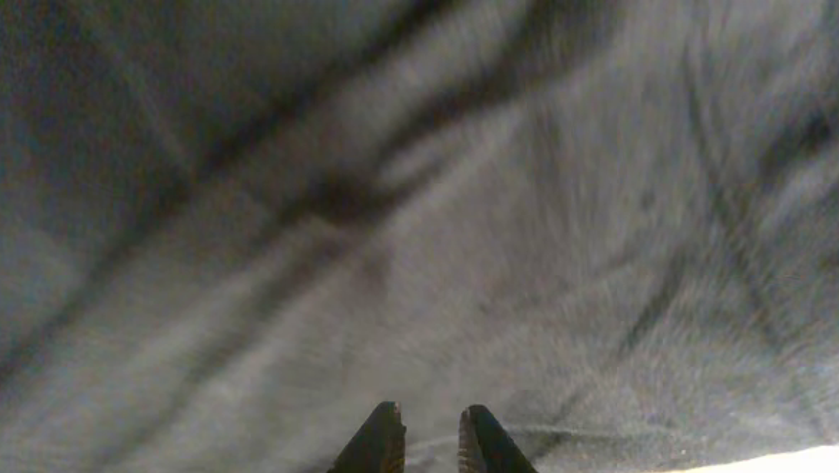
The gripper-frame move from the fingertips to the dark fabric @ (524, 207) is 2.5 centimetres to the right, 3.2 centimetres up and 4.4 centimetres forward.
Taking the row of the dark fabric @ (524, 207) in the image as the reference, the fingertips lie below it.
